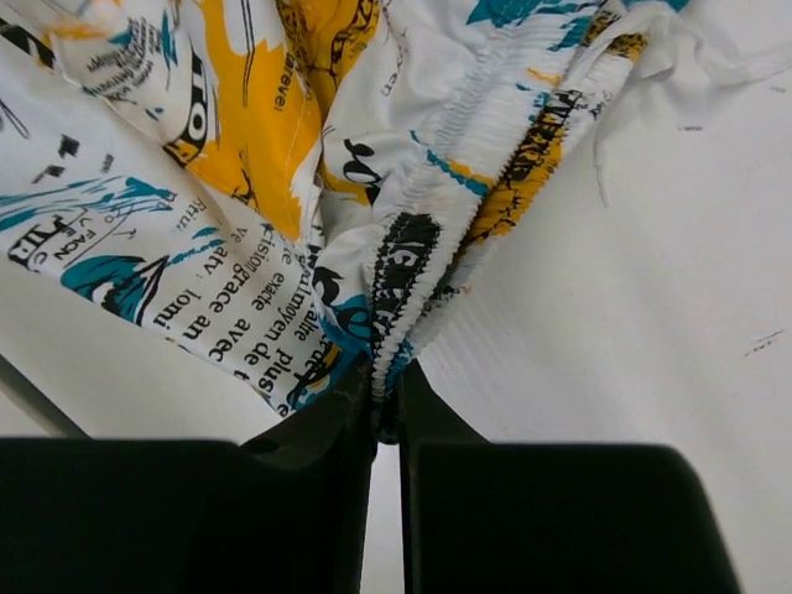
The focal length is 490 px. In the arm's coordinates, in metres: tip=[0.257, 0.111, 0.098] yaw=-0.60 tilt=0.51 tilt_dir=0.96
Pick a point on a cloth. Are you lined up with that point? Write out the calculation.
Cloth: at (276, 182)
Going straight down, the gripper lands at: (393, 262)
Error right in the picture ≈ -0.047 m
Error up in the picture ≈ 0.042 m
Picture right, in the arm's axes = (cos(yaw), sin(yaw)) = (cos(-0.60), sin(-0.60)) = (0.825, -0.565)
Picture up, in the arm's axes = (-sin(yaw), cos(yaw)) = (0.565, 0.825)
Move = error right × picture right + error up × picture up = -0.047 × (0.825, -0.565) + 0.042 × (0.565, 0.825) = (-0.015, 0.061) m
Goal = tip + move = (0.257, 0.111) + (-0.015, 0.061) = (0.242, 0.172) m
Length of the move = √((-0.015)² + 0.061²) = 0.063 m
Lined up (within 0.02 m)? 0.063 ≥ 0.02, so no
